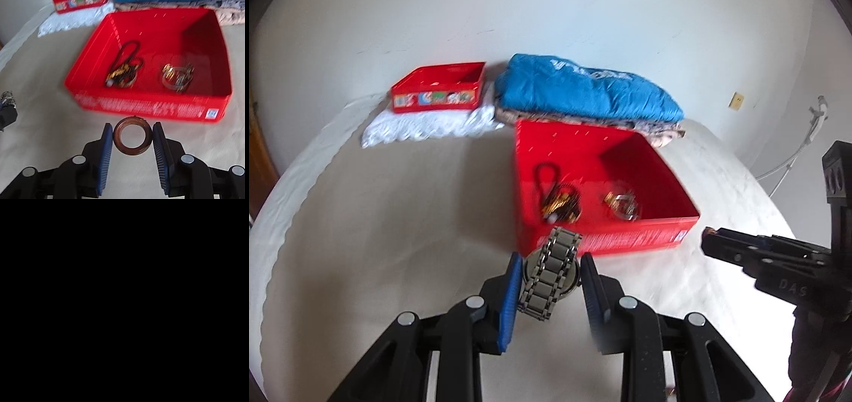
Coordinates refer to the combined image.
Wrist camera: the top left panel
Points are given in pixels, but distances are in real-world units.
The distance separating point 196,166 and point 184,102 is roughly 14 cm.
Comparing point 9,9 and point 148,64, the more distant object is point 9,9.
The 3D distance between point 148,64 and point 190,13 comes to 15 cm.
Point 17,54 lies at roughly 54 cm from the camera.
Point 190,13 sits 31 cm from the camera.
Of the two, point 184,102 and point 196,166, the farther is point 184,102.
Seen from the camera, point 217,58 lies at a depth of 27 cm.
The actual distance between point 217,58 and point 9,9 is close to 133 cm.
